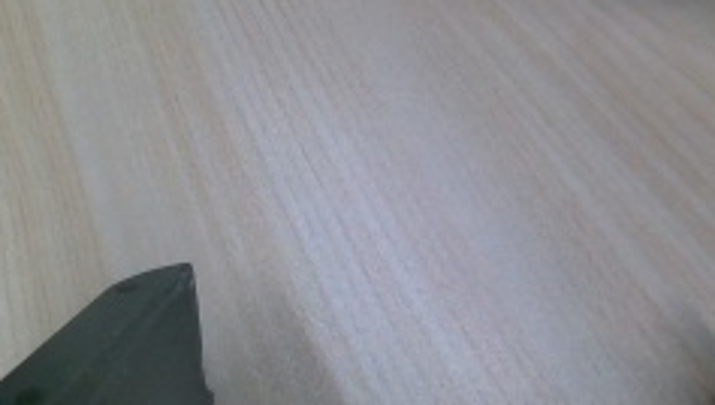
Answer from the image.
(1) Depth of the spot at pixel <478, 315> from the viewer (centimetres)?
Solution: 10.7 centimetres
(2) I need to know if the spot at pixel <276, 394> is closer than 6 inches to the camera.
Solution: Yes
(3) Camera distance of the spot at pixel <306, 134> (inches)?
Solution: 5.2 inches
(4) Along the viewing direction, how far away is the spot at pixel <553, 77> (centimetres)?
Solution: 13.4 centimetres
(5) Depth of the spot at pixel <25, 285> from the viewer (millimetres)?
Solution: 117 millimetres
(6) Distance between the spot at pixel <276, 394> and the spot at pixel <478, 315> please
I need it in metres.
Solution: 0.035 metres
